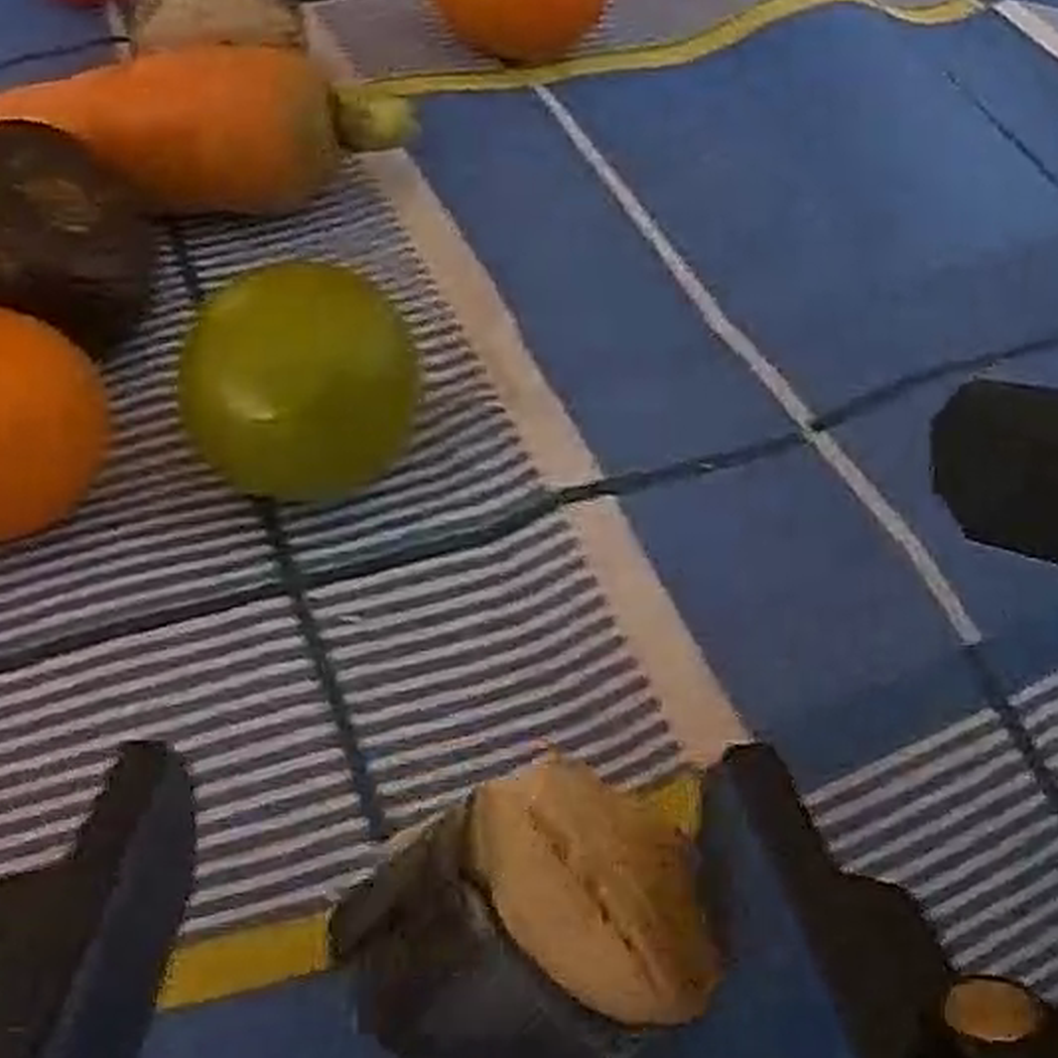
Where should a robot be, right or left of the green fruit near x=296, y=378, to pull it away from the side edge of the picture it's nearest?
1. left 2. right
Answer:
2. right
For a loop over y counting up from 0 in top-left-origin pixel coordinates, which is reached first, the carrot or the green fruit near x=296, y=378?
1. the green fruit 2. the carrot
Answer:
2. the carrot
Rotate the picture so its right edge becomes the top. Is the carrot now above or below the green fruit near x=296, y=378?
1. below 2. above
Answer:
1. below
